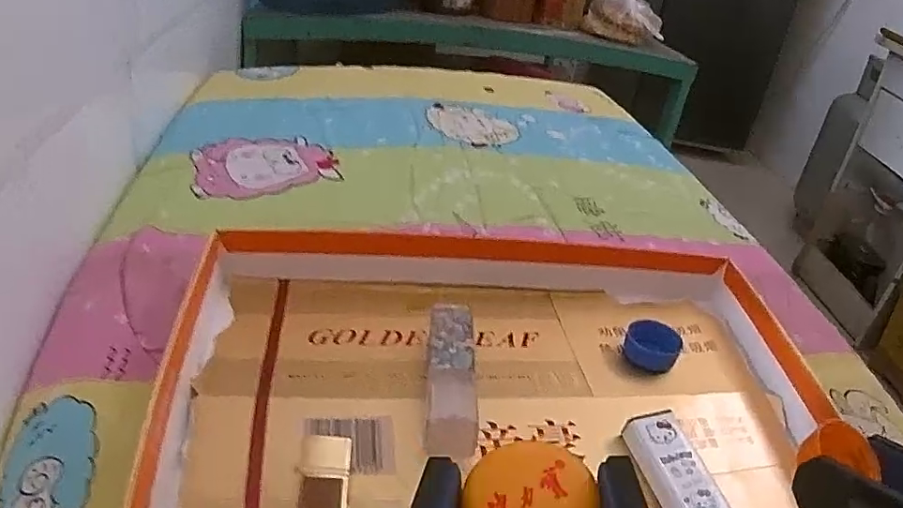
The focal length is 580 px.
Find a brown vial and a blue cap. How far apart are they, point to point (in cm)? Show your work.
Brown vial: pixel (321, 503), depth ≈ 17.7 cm
Blue cap: pixel (652, 344), depth ≈ 29.5 cm
Offset across the image ≈ 14.2 cm
Depth offset = 29.5 - 17.7 = 11.8 cm
Distance = sqrt(offset across the image^2 + depth offset^2) = sqrt(14.2^2 + 11.8^2) = 18.5 cm
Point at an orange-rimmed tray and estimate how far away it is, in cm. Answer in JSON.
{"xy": [475, 252], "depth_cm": 30.4}
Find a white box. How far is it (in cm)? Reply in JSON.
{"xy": [688, 491], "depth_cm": 22.2}
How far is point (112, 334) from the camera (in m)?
0.233
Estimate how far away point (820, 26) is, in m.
1.852
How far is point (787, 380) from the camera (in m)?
0.288
